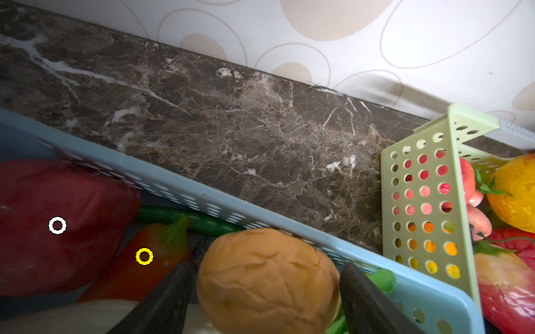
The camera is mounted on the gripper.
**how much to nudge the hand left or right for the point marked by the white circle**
Maybe 3.3 inches to the left.

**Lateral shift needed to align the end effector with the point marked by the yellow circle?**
It comes to 2.9 inches to the left.

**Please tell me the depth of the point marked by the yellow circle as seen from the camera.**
Maybe 4.5 inches.

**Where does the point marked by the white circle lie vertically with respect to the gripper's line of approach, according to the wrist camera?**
Shift 1.3 inches up to line up.

